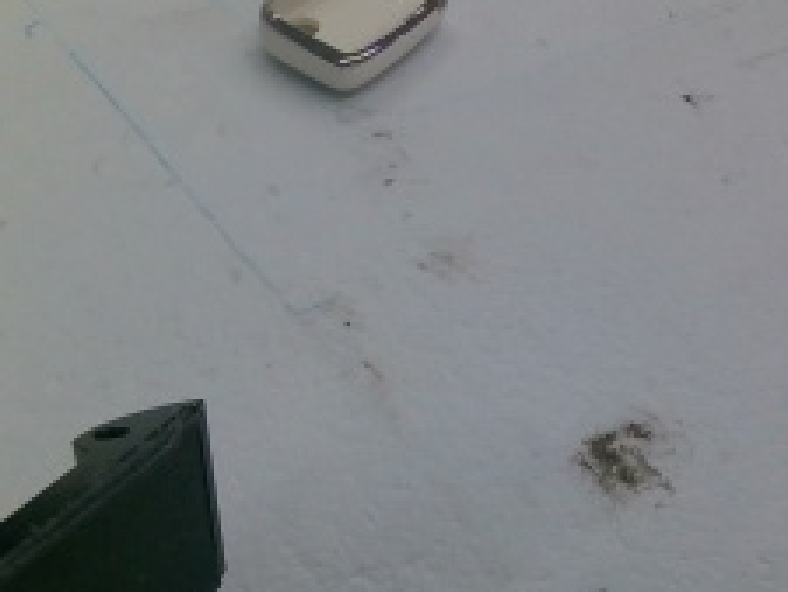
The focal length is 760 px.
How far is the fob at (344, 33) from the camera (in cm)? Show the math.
Actual span ~ 5.7 cm
Edge pixels: (264, 33), (432, 33)
Span in pixels = 432 - 264 = 168 px
Distance from the camera = focal length * actual span / span in pixels = 760 * 5.7 / 168 = 25.8 cm
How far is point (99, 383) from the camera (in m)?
0.173
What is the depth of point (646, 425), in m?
0.191
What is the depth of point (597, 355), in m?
0.201
